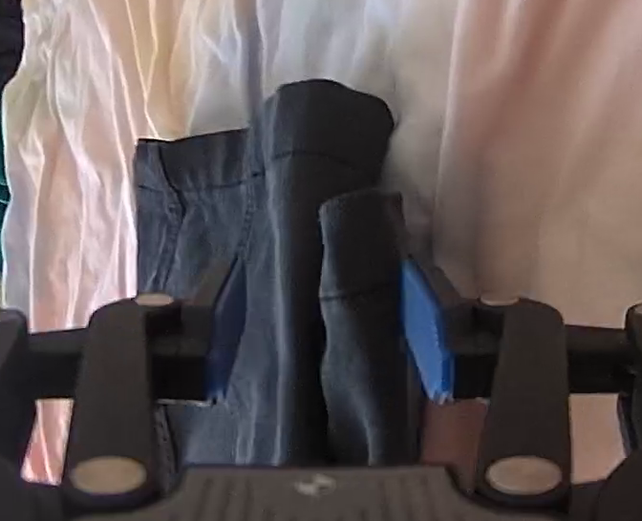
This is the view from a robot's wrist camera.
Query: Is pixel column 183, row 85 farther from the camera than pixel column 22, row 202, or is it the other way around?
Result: Pixel column 22, row 202
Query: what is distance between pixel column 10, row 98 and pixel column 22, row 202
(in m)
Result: About 0.112 m
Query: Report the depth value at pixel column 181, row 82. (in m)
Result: About 0.406 m
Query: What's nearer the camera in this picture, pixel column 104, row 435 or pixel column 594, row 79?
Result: Pixel column 104, row 435
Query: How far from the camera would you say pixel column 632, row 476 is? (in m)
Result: About 0.059 m
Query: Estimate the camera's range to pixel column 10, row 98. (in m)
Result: About 0.679 m
